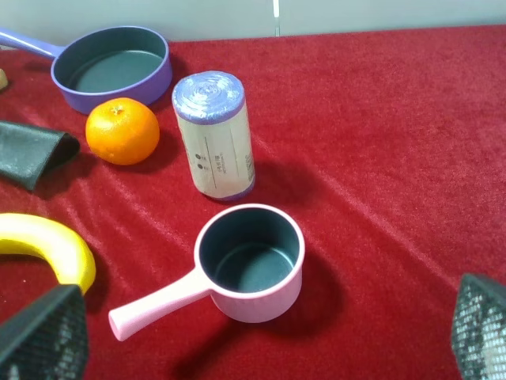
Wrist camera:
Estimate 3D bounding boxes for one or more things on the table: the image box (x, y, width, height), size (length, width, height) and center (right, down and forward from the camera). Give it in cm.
- plastic bag roll: [172, 71, 83, 129], [6.0, 5.7, 11.4], [-3.3, -4.3, 44.7] cm

